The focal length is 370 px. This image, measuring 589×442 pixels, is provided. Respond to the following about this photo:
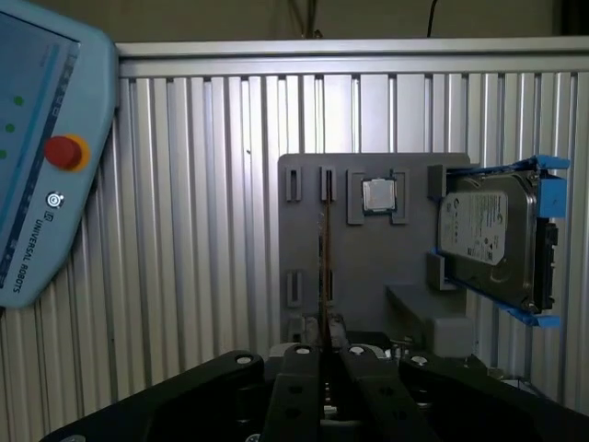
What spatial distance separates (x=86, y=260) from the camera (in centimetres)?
39.7

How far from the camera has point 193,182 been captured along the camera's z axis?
0.39m

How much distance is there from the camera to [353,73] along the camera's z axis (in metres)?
0.38

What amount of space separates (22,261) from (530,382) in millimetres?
566

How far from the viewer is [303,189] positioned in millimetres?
384

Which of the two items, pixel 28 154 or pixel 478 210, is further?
pixel 28 154

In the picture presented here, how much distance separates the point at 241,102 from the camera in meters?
0.39

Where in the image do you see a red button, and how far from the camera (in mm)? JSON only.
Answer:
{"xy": [63, 153], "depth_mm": 335}

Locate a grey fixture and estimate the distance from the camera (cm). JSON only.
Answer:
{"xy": [368, 277], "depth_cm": 39.4}

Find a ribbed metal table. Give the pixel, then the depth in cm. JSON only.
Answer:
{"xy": [203, 240], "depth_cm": 39.6}

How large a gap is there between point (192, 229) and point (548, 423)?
362mm

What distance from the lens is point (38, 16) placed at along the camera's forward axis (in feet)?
1.12

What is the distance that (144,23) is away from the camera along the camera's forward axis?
1097mm

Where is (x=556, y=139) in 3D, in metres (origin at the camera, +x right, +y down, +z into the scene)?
(0.286, -0.094, 0.394)

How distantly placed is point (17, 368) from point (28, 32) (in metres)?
0.36

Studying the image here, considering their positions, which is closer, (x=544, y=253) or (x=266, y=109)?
(x=544, y=253)

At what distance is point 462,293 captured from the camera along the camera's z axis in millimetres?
402

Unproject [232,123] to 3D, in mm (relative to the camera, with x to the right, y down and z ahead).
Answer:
(-67, -108, 387)

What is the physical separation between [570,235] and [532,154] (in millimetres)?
102
